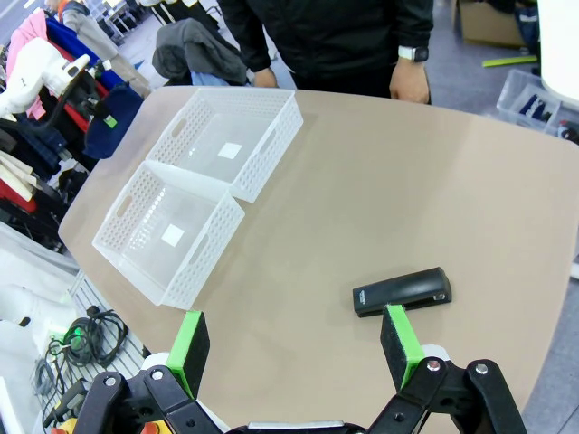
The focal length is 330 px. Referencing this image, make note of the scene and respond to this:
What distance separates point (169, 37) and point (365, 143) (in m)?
2.089

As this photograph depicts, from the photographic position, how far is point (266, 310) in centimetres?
46.0

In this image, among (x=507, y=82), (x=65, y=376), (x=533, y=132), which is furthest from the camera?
(x=507, y=82)

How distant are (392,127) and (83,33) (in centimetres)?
270.4

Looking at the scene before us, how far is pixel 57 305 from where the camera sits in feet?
2.656

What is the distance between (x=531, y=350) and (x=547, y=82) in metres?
0.462

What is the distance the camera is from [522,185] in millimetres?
378

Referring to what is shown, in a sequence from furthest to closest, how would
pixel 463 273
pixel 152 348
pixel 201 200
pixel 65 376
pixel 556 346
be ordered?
pixel 556 346
pixel 65 376
pixel 201 200
pixel 152 348
pixel 463 273

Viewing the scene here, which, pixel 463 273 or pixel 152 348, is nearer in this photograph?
pixel 463 273

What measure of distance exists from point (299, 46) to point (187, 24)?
1577 mm

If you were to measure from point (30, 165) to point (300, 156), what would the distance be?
183.2 cm

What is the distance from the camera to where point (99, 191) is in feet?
2.773

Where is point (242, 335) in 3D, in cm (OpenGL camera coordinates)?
(-7.0, -16.4, -45.7)

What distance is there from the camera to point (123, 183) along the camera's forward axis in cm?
79.5

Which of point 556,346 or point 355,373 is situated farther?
point 556,346

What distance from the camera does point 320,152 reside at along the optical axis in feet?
1.825

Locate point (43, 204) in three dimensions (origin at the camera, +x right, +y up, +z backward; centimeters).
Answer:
(-207.1, 15.4, -221.1)

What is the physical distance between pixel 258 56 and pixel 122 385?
844mm

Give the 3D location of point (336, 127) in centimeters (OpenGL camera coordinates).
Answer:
(8.2, 17.1, -57.0)

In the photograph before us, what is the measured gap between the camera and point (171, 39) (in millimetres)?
1953

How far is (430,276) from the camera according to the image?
0.339m

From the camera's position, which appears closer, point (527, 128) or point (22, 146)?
point (527, 128)

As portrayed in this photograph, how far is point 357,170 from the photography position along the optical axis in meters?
0.507
